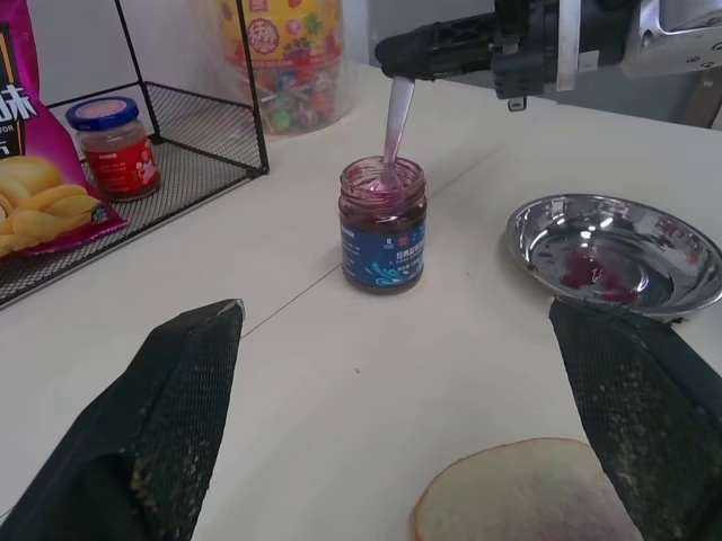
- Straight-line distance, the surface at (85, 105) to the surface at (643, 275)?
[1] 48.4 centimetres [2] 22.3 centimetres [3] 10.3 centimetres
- 1
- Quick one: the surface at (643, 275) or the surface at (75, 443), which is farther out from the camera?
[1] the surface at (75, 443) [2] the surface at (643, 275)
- 2
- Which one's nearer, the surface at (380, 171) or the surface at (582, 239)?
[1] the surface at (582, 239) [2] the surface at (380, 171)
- 2
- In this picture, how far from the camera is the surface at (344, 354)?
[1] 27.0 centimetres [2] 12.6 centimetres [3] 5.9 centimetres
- 1
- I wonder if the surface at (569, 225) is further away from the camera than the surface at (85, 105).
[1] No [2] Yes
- 1
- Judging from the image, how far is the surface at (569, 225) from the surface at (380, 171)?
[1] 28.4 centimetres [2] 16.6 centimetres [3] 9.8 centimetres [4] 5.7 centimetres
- 2
